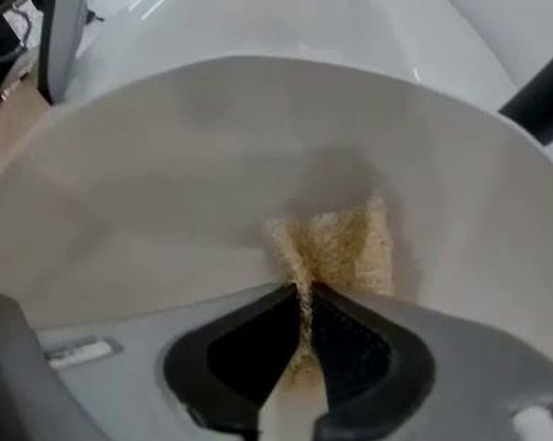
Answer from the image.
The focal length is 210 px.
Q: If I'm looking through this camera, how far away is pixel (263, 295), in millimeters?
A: 103
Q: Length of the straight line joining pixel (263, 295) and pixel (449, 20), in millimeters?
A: 340
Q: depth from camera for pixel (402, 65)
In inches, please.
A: 5.2
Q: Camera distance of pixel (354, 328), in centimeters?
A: 7.6
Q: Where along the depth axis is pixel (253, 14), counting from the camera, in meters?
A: 0.172
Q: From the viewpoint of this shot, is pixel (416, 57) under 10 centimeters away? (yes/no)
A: no
